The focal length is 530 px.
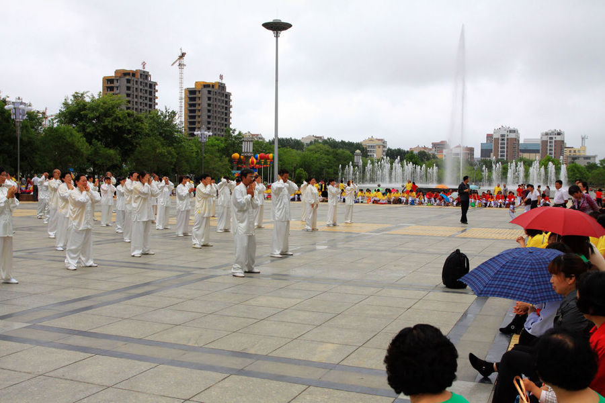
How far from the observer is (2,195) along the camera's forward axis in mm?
8500

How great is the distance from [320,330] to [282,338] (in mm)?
528

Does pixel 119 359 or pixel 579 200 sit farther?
pixel 579 200

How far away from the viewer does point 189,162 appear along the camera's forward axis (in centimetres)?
5556

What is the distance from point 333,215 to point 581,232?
1399 centimetres

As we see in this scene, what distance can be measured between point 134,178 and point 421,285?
735 centimetres

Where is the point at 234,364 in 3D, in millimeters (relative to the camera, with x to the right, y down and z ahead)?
(-632, 1526, 4930)

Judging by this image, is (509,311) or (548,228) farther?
(509,311)

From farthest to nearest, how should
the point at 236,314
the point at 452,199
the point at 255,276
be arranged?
the point at 452,199, the point at 255,276, the point at 236,314

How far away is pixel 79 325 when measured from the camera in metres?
6.15

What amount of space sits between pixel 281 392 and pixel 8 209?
640cm

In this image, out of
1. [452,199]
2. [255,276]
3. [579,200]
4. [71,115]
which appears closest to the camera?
[255,276]

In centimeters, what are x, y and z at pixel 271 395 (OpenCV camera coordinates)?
(-25, 156, 421)

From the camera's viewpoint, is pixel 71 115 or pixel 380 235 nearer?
pixel 380 235

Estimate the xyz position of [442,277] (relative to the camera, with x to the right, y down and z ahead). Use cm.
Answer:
(225, 121, 845)

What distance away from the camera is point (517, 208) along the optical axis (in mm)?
30219

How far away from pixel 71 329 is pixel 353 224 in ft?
48.5

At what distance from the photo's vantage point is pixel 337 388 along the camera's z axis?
4.39m

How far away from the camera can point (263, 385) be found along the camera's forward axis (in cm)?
442

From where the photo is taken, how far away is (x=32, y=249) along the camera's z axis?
495 inches

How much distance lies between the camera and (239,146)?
65.2 m

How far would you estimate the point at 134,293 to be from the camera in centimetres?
791

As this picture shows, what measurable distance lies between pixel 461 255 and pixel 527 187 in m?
16.3
